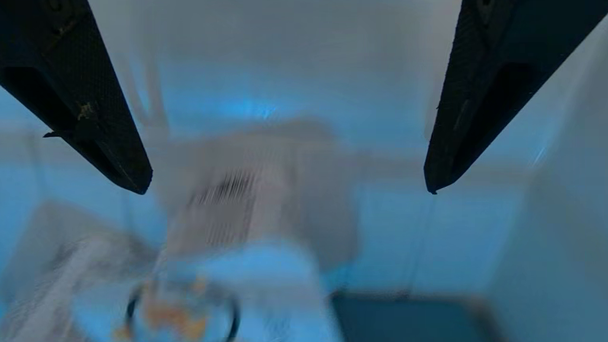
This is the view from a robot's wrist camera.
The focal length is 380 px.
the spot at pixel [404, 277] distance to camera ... 19.3 centimeters
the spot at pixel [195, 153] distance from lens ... 16.6 centimeters
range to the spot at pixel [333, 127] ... 15.7 centimeters
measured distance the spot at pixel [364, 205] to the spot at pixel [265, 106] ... 6.2 centimeters
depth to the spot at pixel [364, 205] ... 17.3 centimeters
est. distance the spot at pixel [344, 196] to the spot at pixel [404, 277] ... 5.8 centimeters
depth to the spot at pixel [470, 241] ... 18.8 centimeters
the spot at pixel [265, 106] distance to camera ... 15.3 centimeters
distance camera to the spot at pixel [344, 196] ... 17.2 centimeters
